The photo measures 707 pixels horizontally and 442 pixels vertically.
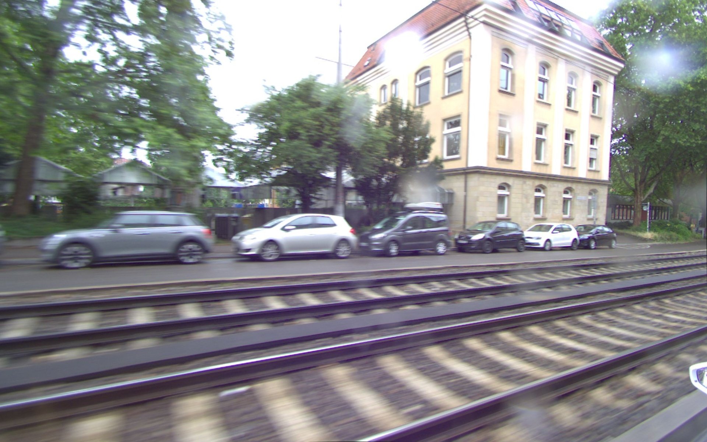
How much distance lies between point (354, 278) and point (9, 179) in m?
18.6

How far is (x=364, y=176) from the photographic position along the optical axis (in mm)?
18195

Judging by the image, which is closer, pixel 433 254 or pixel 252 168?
pixel 433 254

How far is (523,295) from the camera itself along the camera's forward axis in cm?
660

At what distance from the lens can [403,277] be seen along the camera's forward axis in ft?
26.8

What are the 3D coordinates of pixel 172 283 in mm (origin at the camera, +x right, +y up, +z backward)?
(-3287, -1031, -6477)

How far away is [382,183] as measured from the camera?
750 inches

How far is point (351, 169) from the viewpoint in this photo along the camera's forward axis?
50.9ft

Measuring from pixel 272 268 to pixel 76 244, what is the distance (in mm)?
4855

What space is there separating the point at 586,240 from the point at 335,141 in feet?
52.8

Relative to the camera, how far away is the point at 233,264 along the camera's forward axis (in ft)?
31.4

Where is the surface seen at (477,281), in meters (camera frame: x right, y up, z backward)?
(2.88, -1.32, -8.66)

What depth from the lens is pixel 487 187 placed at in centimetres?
2325

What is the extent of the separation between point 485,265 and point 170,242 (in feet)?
29.1

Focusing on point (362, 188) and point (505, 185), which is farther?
point (505, 185)

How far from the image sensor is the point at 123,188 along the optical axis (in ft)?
61.9

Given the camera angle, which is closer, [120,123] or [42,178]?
[120,123]

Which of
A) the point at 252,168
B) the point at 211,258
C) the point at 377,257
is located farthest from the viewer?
the point at 252,168

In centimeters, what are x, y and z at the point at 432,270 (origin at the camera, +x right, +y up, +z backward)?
(183, -107, -868)

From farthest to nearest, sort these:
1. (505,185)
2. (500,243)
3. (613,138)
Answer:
(613,138) > (505,185) > (500,243)

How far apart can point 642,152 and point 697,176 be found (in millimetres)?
22162

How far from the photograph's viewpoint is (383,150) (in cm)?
1699

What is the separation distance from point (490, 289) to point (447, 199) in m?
17.6
